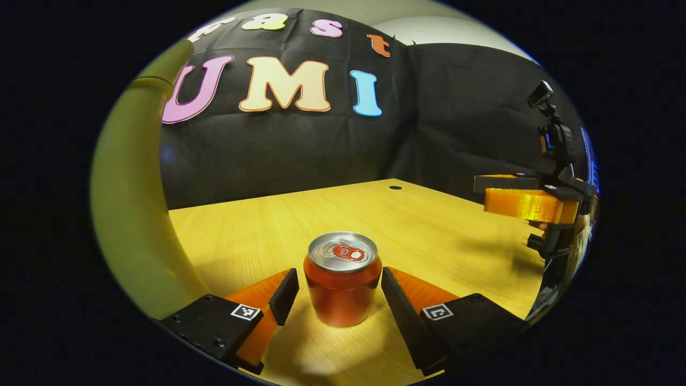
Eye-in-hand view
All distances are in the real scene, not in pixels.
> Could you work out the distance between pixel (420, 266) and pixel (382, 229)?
About 159 millimetres apart.
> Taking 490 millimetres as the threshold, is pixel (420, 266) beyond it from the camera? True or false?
False.
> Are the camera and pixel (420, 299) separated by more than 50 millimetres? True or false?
True.
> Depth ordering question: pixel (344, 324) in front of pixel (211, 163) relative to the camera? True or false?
True.
